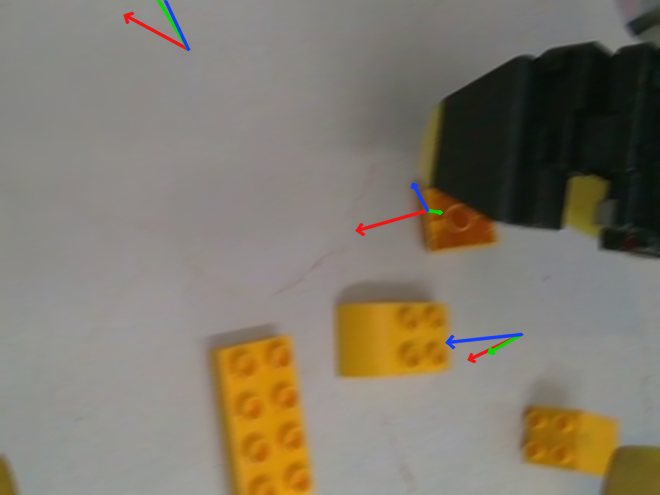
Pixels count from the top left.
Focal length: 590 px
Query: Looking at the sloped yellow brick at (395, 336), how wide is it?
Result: About 1.2 in.
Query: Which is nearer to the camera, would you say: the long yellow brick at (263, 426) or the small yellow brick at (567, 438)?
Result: The long yellow brick.
